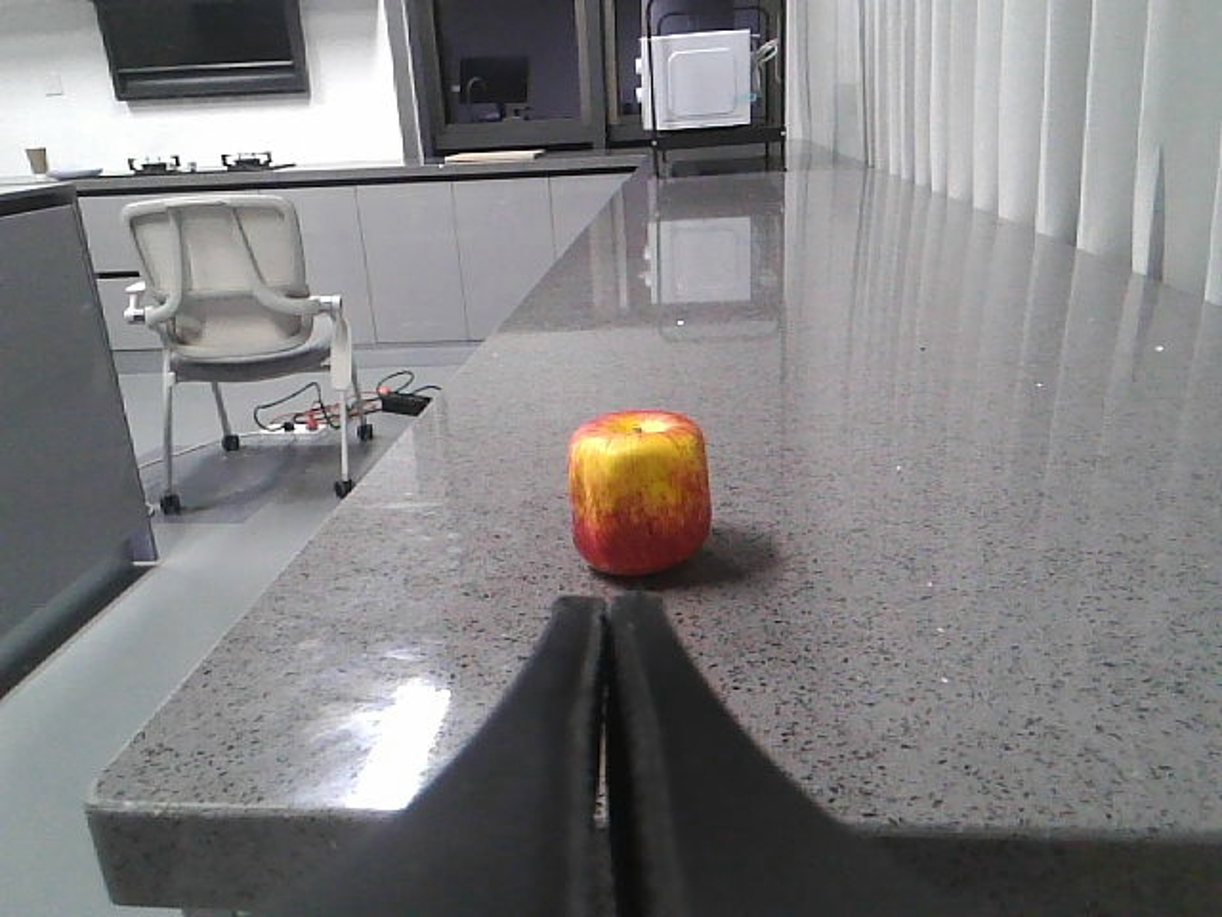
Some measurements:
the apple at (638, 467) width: 5.9 centimeters.
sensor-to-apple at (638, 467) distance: 39.5 centimeters.
